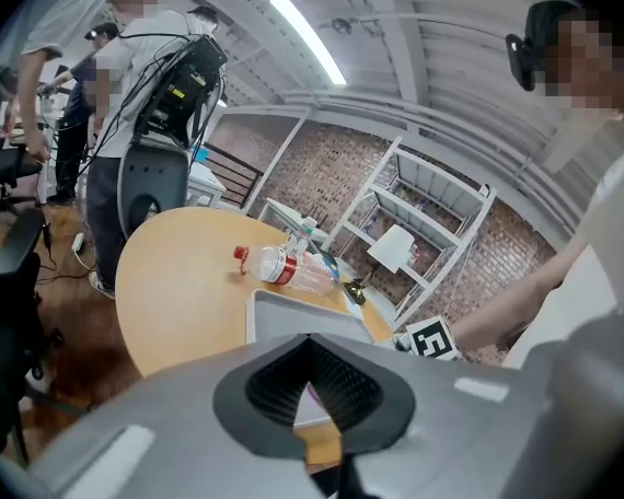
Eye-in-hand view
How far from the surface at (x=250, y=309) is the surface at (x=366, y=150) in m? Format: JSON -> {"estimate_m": 2.53}
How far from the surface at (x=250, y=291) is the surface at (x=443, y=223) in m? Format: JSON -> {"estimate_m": 2.03}
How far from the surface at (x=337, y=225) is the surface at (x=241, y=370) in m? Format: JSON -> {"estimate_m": 1.54}
